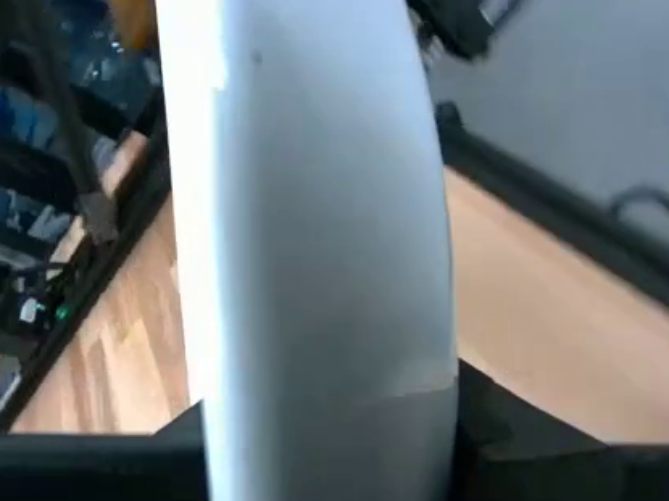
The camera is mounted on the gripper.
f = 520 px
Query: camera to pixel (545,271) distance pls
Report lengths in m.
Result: Depth: 0.23 meters.
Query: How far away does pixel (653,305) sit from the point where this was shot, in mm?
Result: Estimated at 199 millimeters.
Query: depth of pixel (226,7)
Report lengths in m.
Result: That's 0.06 meters.
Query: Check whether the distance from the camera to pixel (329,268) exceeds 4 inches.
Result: no
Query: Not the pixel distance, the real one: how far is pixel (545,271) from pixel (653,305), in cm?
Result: That's roughly 4 centimeters.
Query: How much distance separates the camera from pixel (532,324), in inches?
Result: Its depth is about 9 inches.
